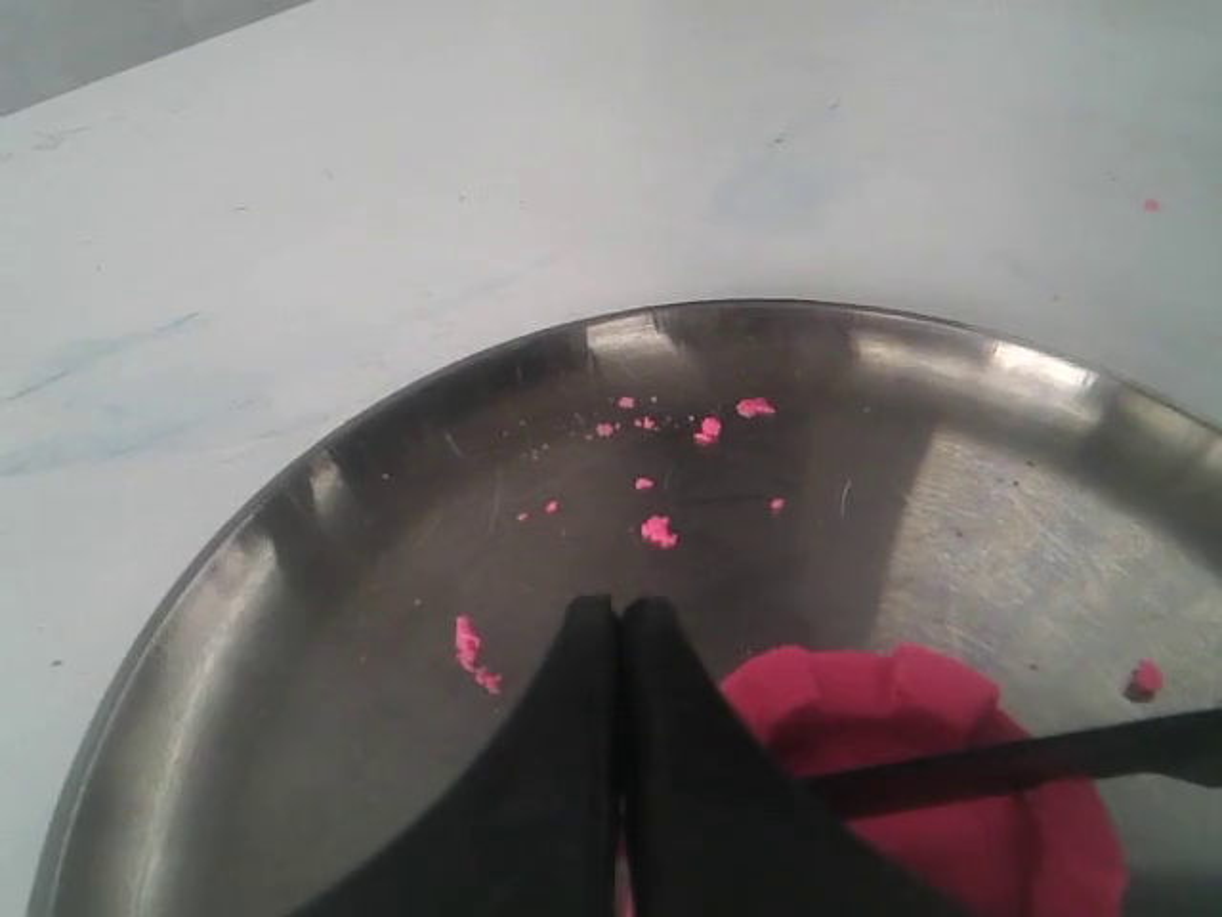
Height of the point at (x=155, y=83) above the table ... 0.000 m
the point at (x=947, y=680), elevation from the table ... 0.041 m
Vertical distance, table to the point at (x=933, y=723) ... 0.039 m
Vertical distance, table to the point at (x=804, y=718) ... 0.034 m
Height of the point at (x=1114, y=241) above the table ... 0.000 m
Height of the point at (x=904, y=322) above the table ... 0.019 m
